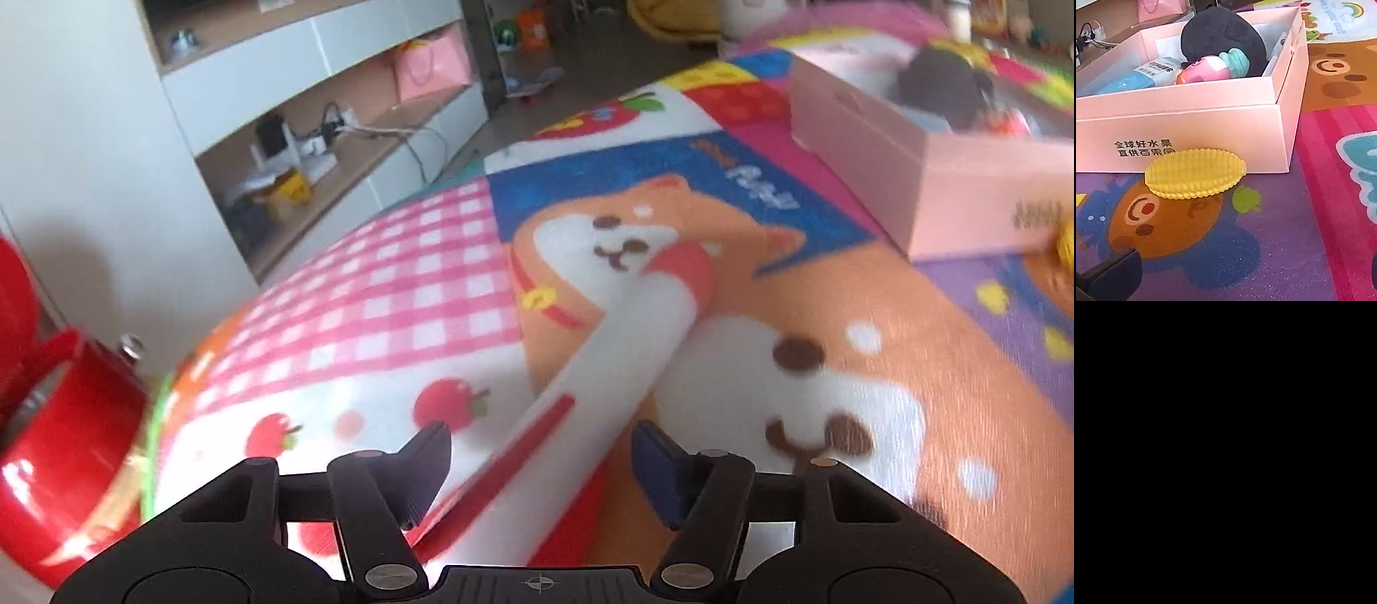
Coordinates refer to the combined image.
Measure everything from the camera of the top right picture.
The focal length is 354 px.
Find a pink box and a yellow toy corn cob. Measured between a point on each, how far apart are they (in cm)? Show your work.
Pink box: at (1174, 127), depth ≈ 22.0 cm
Yellow toy corn cob: at (1196, 174), depth ≈ 21.1 cm
Difference across the image ≈ 3.4 cm
Depth difference = 22.0 − 21.1 = 0.9 cm
Distance = √(difference across the image² + depth difference²) = √(3.4² + 0.9²) = 3.5 cm
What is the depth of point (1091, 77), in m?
0.30
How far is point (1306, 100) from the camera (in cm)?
30.3
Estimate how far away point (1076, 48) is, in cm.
167.9
